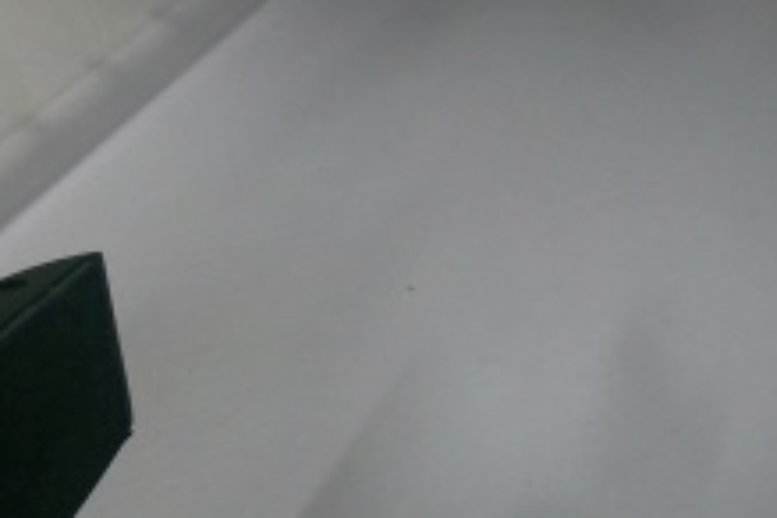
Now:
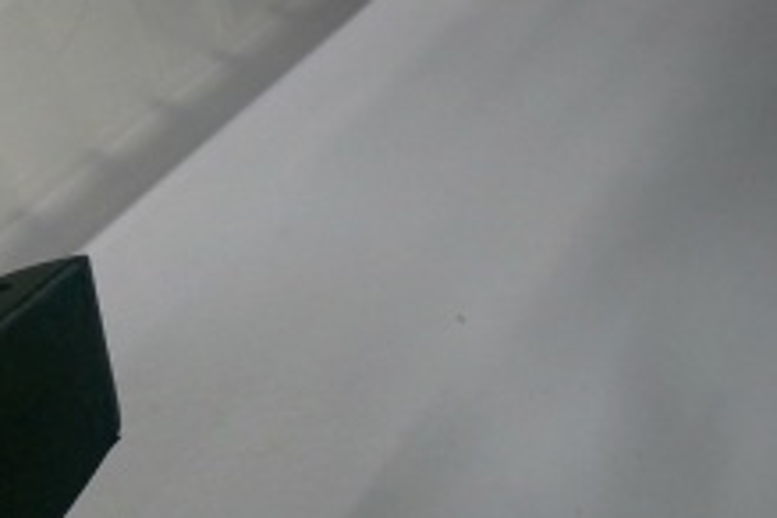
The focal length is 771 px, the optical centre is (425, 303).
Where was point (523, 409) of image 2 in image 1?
[481, 379]
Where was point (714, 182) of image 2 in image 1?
[673, 145]
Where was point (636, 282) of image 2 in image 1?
[595, 247]
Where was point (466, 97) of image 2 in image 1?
[420, 58]
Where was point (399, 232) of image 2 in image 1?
[351, 198]
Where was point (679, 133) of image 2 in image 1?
[637, 94]
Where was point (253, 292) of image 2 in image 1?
[200, 263]
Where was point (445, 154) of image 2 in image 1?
[398, 117]
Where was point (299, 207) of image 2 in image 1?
[247, 173]
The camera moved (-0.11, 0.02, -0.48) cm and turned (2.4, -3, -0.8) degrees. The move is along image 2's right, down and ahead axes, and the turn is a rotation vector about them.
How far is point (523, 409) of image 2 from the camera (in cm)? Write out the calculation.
In image 1: (481, 379)
Lens distortion: small
Corrected for the turn = (481, 379) rotated by (-2.4, 3, 0.8) degrees = (521, 413)
Shift in y = 413 - 409 = 4 px, too small to triangulate
Depth by eye ≈ 14.6 cm
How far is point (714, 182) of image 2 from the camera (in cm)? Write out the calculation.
In image 1: (673, 145)
Lens distortion: small
Corrected for the turn = (673, 145) rotated by (-2.4, 3, 0.8) degrees = (718, 180)
Shift in x = 718 - 714 = 4 px, too small to triangulate
Depth by eye ≈ 17.7 cm
